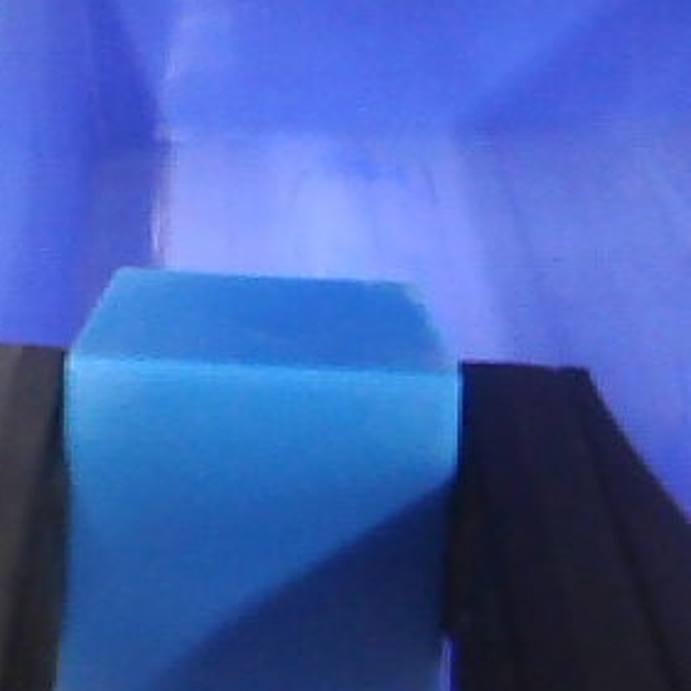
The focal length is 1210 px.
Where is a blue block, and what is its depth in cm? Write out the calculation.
Pixel: (266, 424)
Edges: (72, 495), (443, 511)
Apparent size = √((443 − 72)² + (511 − 495)²) = 371 px
True size ≈ 3.2 cm
Depth = focal length × true size / apparent size = 1210 × 3.2 / 371 = 10.4 cm
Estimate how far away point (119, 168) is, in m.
0.558
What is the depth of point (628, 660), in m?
0.075
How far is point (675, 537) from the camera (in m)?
0.087
